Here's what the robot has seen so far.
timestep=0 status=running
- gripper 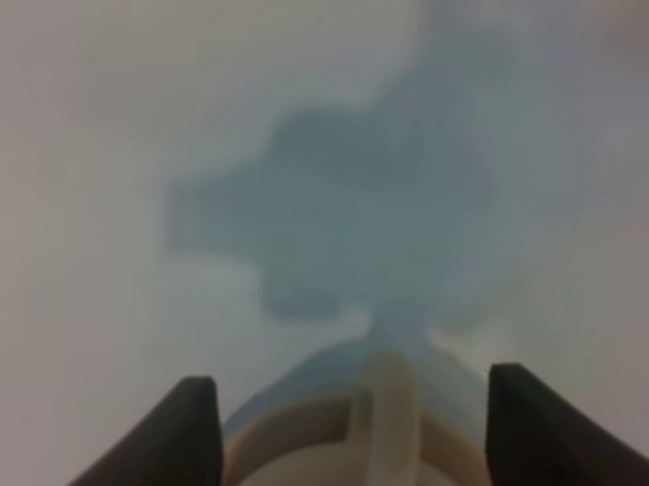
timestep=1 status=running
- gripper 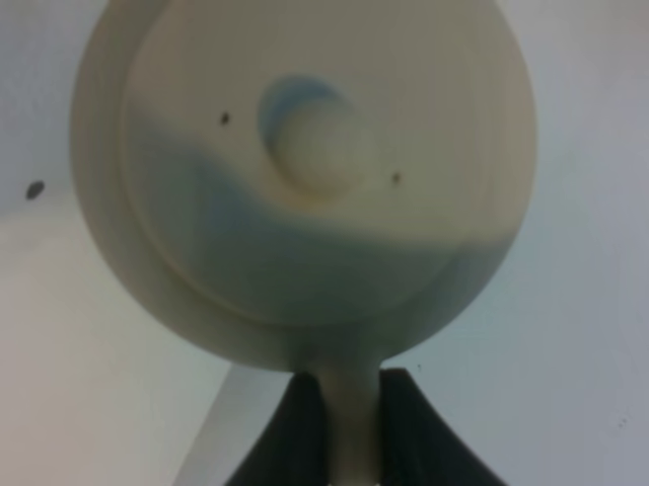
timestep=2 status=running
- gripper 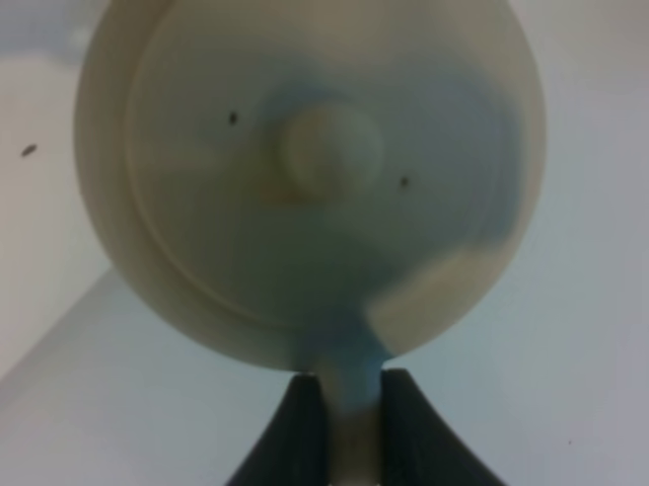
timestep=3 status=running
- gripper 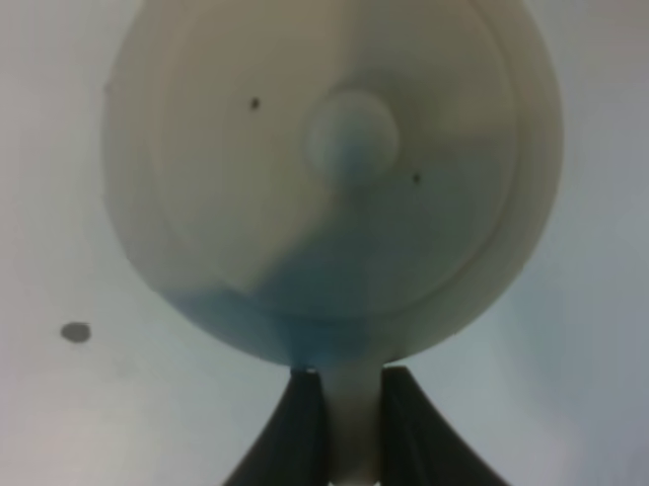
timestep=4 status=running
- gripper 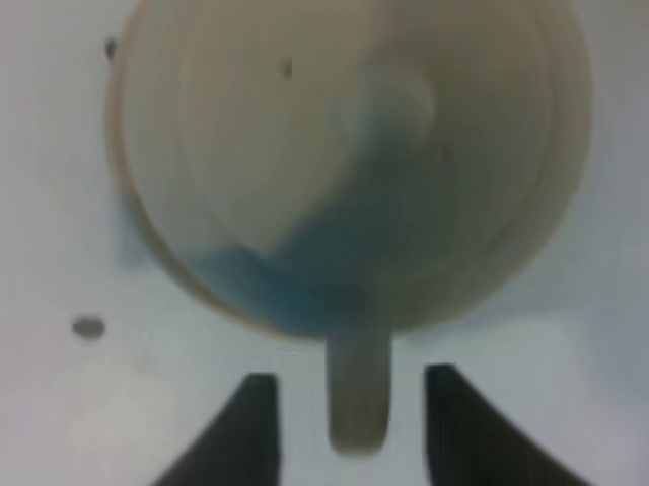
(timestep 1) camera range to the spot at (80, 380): 11.9 inches
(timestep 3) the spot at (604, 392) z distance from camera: 8.9 inches
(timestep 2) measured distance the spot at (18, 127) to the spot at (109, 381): 12.9 inches
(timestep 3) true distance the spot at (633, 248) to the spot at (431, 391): 3.5 inches
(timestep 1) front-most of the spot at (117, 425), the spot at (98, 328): the spot at (98, 328)
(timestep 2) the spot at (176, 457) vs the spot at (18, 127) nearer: the spot at (18, 127)
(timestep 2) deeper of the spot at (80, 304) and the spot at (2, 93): the spot at (80, 304)
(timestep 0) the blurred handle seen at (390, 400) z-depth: 7.9 inches
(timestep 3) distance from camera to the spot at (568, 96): 8.5 inches
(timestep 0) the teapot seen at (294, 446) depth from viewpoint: 7.9 inches
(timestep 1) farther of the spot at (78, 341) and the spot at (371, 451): the spot at (78, 341)
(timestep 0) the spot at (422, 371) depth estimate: 8.4 inches
